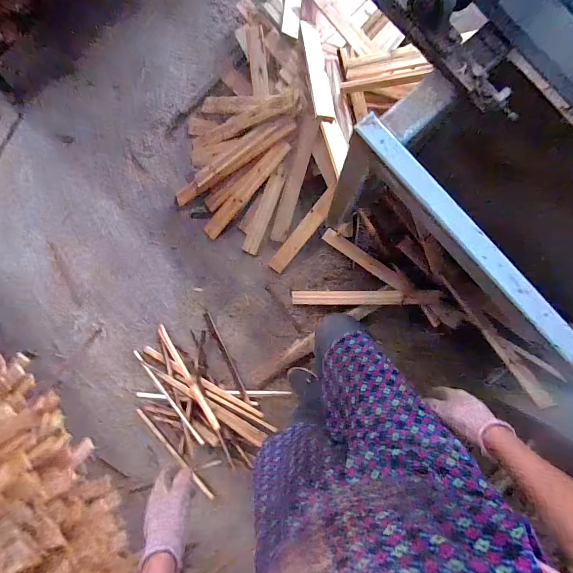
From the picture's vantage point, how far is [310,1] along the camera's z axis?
46.96 inches

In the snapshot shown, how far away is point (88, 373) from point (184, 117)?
1166 millimetres

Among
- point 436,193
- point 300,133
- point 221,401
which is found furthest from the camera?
point 221,401

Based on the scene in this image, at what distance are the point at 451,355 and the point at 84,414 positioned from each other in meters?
1.56

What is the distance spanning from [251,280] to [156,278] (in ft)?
1.36

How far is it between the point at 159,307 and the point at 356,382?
1.03 meters

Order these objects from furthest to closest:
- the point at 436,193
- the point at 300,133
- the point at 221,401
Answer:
the point at 221,401 → the point at 300,133 → the point at 436,193

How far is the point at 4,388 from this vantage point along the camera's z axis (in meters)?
1.15

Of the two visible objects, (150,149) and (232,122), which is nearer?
(232,122)

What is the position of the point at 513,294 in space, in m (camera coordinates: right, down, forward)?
(0.368, 0.012, 0.513)

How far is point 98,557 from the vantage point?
3.284ft

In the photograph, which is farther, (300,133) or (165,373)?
(165,373)

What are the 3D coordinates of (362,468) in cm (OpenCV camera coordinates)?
(10.5, 25.3, 44.0)

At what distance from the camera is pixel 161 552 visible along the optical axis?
471 millimetres

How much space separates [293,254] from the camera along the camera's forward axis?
130.1 centimetres

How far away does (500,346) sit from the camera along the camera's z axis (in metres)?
0.95

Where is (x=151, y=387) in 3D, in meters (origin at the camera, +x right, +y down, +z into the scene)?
(-0.567, 0.426, 1.333)

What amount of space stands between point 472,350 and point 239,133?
1181mm

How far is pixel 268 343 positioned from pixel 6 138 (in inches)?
57.24

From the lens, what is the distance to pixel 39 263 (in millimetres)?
1414

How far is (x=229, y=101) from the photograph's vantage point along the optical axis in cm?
124.8

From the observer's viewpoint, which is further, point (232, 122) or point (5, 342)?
point (5, 342)

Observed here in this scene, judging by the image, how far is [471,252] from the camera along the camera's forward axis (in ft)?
1.69
